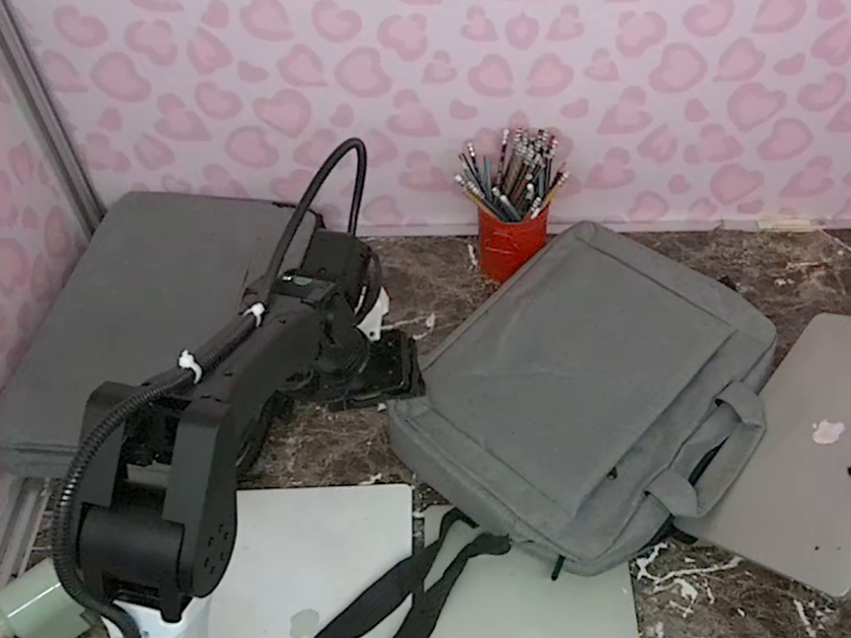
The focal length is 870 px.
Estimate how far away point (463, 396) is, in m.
0.99
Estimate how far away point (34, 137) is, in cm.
109.9
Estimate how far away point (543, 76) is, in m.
1.09
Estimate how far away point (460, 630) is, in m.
0.88
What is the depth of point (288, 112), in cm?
112.2
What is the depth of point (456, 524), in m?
0.93
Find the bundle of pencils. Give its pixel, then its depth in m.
(515, 185), 1.113 m
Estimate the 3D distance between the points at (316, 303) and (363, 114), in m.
0.47
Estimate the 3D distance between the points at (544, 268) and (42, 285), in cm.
64.8
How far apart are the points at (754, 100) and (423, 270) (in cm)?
48.6
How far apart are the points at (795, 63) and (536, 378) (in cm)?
50.7
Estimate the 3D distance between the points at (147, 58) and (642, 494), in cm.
77.4
